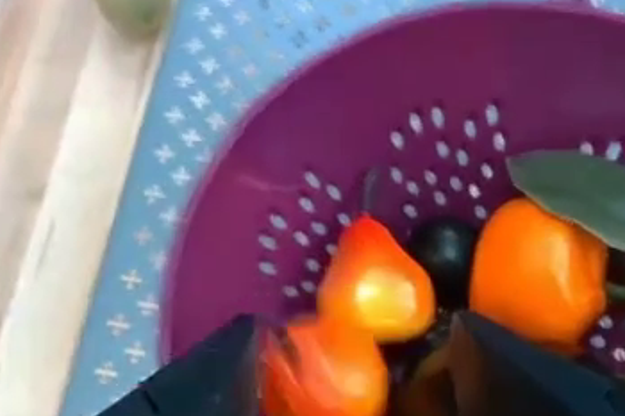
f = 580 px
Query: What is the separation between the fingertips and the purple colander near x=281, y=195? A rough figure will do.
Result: About 58 millimeters.
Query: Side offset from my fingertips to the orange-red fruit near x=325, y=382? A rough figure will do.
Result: 8 millimeters left.
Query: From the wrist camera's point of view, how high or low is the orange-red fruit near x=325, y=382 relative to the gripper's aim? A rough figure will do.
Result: 15 millimeters down.
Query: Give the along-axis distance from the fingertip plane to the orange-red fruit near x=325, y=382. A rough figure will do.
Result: About 10 millimeters.
